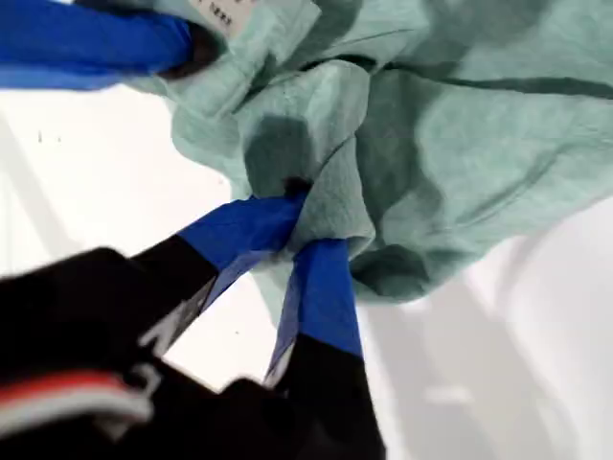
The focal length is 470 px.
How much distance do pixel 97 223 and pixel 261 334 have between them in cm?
13.6

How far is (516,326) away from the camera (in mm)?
189

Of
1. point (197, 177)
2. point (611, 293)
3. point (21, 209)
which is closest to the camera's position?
point (611, 293)

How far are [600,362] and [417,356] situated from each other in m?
0.072

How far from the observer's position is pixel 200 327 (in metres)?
0.295

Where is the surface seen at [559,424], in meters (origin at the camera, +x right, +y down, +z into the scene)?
(0.105, 0.080, 0.195)

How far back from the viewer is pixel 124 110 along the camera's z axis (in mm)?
259

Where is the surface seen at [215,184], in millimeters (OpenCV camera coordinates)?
(-46, -24, 245)

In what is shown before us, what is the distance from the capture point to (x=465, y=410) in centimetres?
21.7

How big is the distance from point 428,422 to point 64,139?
0.876 feet

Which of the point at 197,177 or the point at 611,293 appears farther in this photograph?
the point at 197,177

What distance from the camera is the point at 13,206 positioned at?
35.6 centimetres

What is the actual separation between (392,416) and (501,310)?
86 mm

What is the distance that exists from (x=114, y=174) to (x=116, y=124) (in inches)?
1.30

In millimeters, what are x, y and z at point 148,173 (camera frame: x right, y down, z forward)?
(-88, -32, 267)

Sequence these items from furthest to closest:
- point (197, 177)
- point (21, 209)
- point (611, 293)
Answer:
point (21, 209) > point (197, 177) > point (611, 293)

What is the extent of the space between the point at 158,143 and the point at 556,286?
201mm

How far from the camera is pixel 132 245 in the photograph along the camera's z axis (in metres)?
0.300

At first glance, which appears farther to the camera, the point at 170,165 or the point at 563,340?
the point at 170,165

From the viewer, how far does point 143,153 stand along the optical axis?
264mm

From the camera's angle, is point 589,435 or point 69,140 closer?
point 589,435

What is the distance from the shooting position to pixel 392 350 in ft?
0.739

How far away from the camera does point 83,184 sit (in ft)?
0.997
